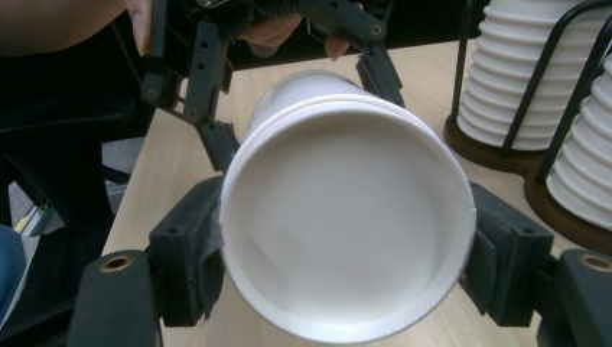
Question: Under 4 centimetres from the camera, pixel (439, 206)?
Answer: No.

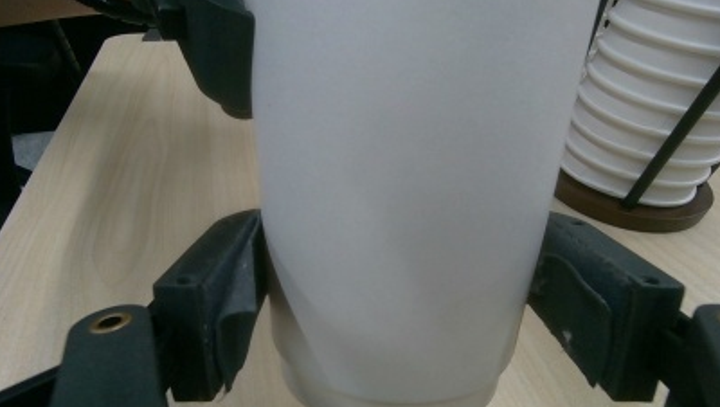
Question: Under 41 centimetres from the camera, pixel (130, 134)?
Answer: Yes.

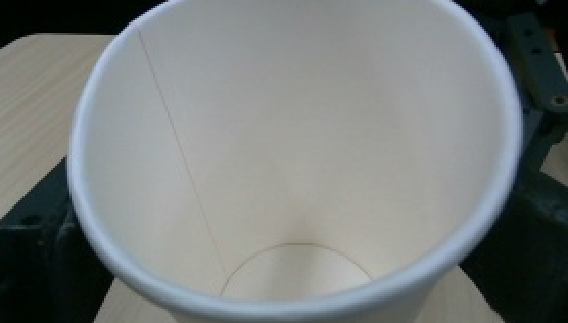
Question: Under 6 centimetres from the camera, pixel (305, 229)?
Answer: No.

